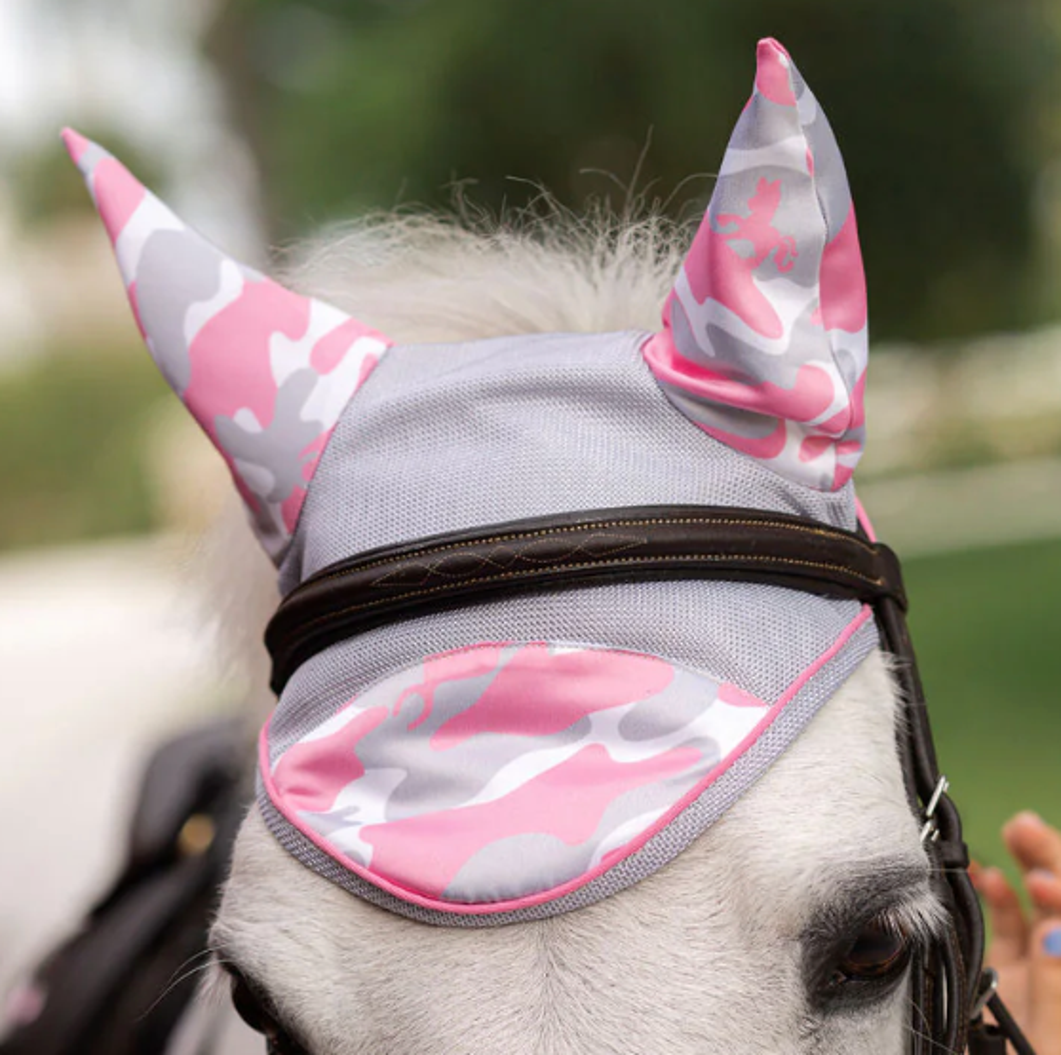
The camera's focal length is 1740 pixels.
Quick question, how long is the pink camo ear cover at x=774, y=295? Roughly is fine.
Answer:
0.15 meters
How wide must the gripper open to fit around the pink camo ear cover at x=774, y=295? Roughly is fine.
Answer:
0.07 meters
If you stretched a string from the pink camo ear cover at x=774, y=295 straight to the metal buckle at x=930, y=812, how long would it be? Roughly is fine.
Answer:
0.21 meters
I'd like the distance from the camera to the metal buckle at x=930, y=812. Roughly is fine.
Answer:
0.67 meters
